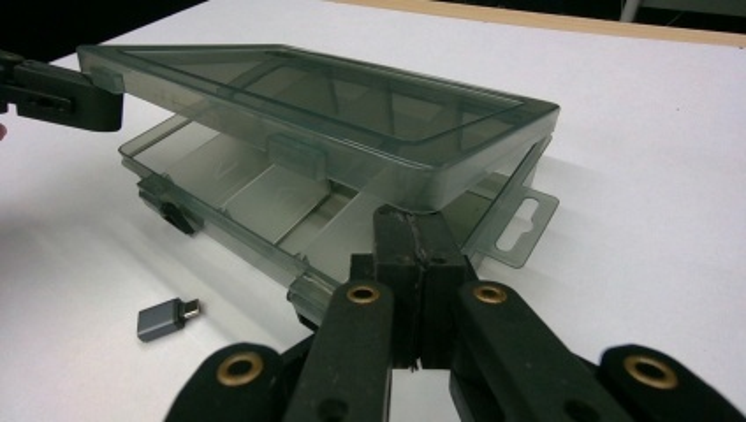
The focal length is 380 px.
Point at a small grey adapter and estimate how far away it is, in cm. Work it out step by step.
Position in the image: (164, 317)
Opposite edges: (162, 302), (172, 331)
Span in the image = sqrt((172 - 162)^2 + (331 - 302)^2) = 31 px
Real span: about 1.4 cm
Depth = focal length * real span / span in the image = 380 * 1.4 / 31 = 17.2 cm
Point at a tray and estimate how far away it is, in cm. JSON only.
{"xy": [266, 197], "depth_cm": 18.8}
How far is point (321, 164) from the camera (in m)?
0.101
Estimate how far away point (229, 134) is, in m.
0.131
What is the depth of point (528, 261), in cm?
17.7
